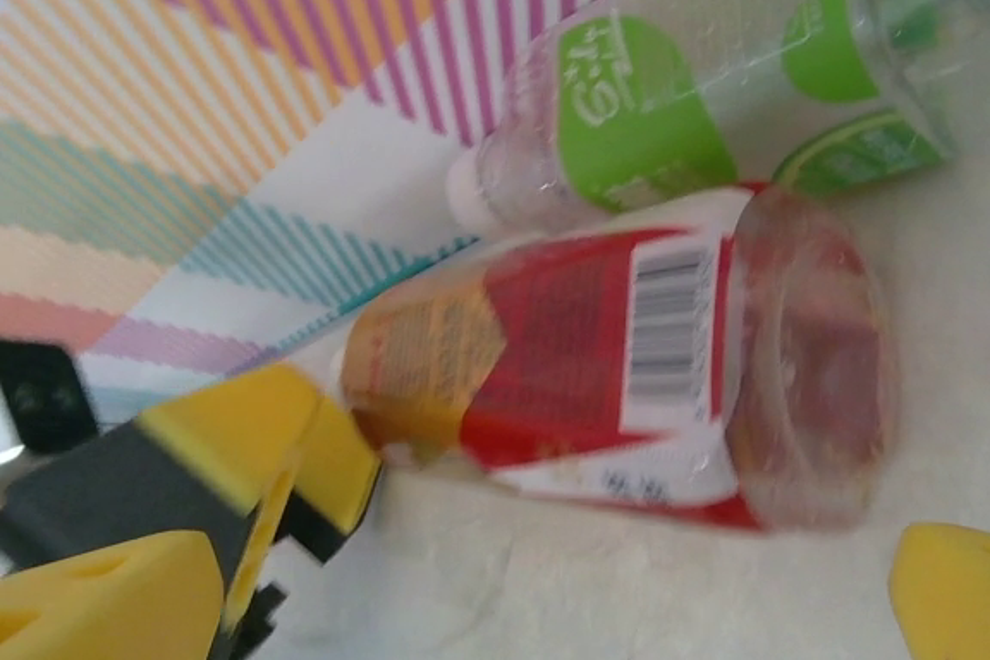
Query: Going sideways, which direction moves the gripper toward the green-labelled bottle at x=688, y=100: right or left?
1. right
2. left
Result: 1. right
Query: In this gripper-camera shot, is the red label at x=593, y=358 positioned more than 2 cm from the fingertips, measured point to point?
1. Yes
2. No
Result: 1. Yes
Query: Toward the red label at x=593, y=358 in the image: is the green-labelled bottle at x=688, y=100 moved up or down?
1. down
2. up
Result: 1. down
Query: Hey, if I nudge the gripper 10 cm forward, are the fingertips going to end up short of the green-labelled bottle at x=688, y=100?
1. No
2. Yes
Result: 1. No
